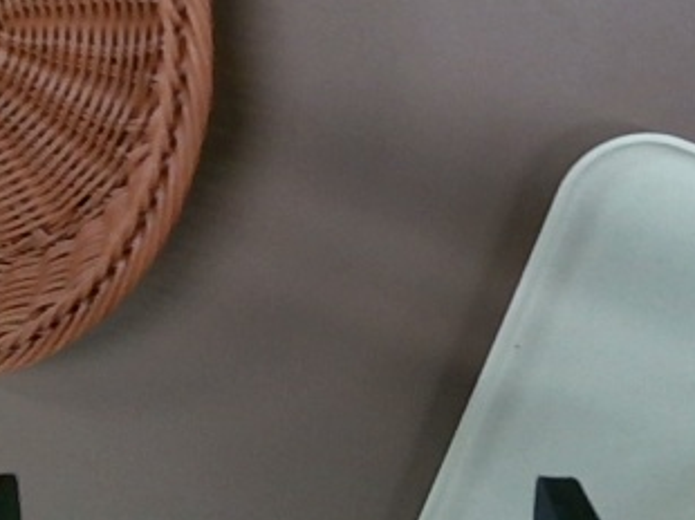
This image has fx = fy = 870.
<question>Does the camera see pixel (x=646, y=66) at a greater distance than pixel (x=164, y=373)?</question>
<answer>No</answer>
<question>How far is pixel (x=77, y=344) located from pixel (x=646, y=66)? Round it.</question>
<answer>28 cm</answer>
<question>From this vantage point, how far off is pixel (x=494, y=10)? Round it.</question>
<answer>33 cm</answer>
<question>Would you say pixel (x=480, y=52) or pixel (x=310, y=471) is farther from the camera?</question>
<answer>Pixel (x=310, y=471)</answer>
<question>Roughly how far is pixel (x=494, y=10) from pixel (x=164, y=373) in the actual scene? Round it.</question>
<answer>22 cm</answer>
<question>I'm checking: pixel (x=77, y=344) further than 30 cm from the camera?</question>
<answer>Yes</answer>
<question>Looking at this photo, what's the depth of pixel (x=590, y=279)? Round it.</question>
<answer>35 cm</answer>
